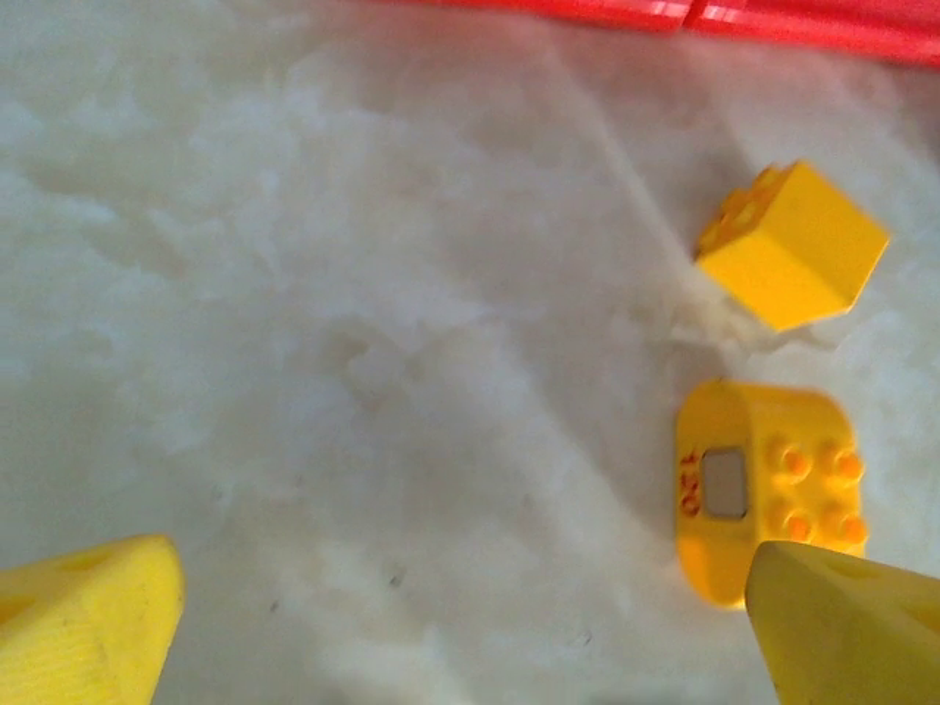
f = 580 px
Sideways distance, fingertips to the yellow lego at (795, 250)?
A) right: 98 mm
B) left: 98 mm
A) right: 98 mm
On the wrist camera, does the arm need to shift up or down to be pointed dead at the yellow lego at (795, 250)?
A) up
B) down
A) up
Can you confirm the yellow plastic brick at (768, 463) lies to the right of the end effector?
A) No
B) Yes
B) Yes
